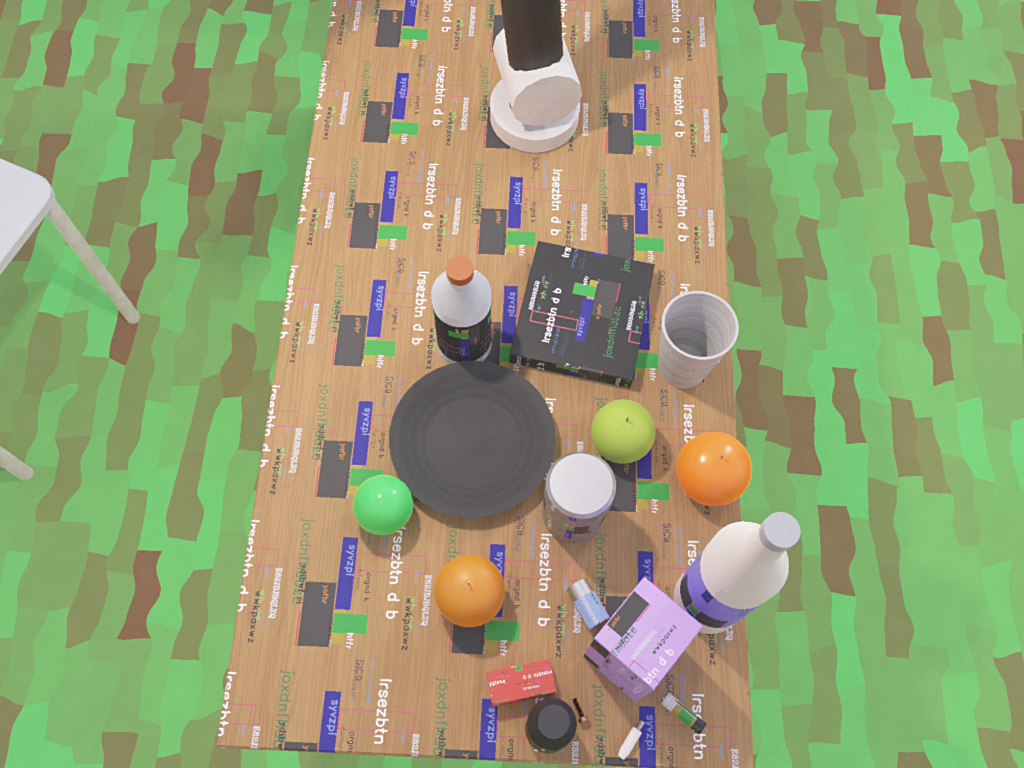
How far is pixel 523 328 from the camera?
3.835 ft

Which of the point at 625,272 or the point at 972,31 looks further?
the point at 972,31

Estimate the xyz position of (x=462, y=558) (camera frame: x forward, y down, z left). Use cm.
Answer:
(102.3, 18.6, 5.3)

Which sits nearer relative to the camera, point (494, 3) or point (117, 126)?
point (494, 3)

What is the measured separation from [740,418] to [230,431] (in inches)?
40.72

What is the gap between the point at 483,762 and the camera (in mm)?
1690

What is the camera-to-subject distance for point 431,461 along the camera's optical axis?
3.680ft

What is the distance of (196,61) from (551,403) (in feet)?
5.281

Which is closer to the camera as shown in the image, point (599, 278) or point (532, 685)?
point (532, 685)

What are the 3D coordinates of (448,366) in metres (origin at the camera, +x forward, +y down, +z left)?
(1.152, -0.021, 0.076)

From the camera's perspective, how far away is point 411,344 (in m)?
1.186

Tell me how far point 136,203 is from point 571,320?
1365 mm

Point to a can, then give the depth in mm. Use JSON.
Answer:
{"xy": [577, 496], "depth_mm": 998}

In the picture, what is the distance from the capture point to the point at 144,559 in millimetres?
1822

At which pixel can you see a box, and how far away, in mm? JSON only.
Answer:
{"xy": [642, 640], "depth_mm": 922}

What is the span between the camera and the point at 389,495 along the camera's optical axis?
3.416ft

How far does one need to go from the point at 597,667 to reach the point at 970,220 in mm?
1618

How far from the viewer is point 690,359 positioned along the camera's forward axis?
1067mm

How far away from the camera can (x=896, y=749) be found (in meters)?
1.710
